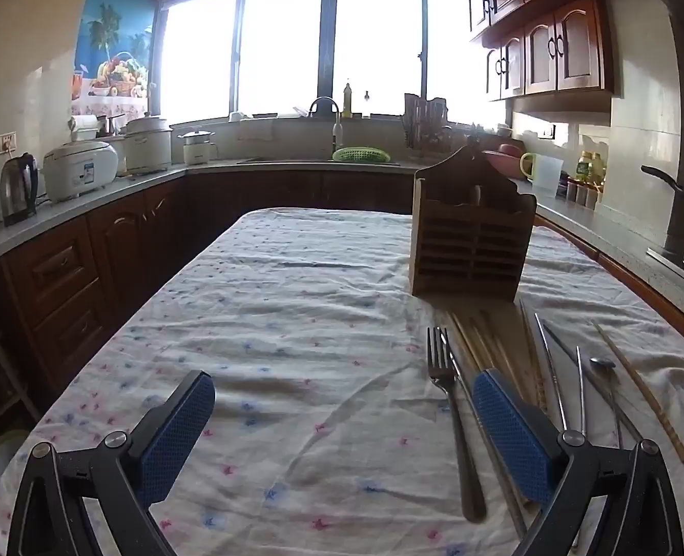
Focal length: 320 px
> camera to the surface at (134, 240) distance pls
About 107 cm
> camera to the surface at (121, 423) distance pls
About 18 cm
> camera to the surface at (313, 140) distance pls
About 182 cm
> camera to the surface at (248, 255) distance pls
About 48 cm
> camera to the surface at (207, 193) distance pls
About 146 cm
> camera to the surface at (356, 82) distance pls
About 183 cm
